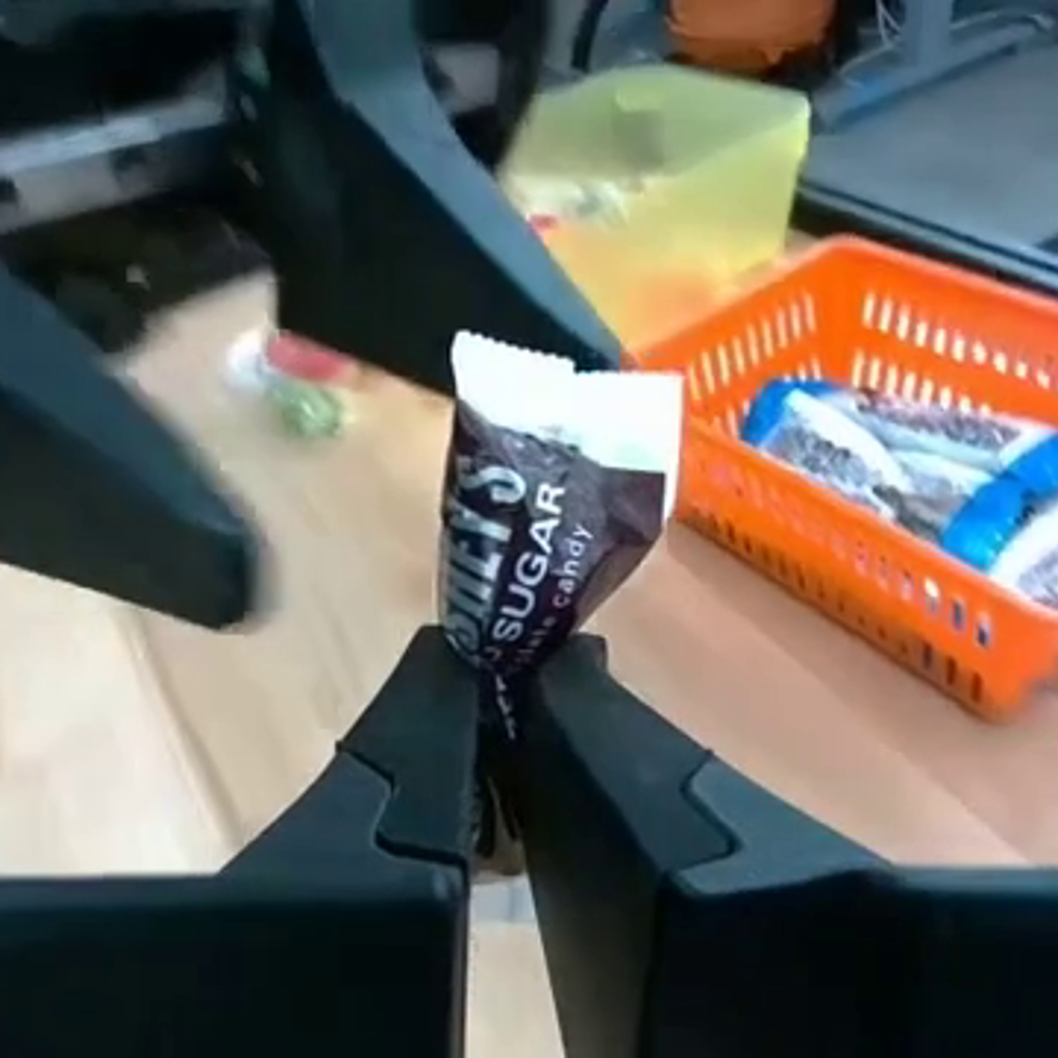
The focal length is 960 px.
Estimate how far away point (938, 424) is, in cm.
29.8
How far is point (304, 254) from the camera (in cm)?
14.7
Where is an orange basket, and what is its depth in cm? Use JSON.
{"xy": [880, 321], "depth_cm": 33.0}
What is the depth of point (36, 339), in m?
0.09
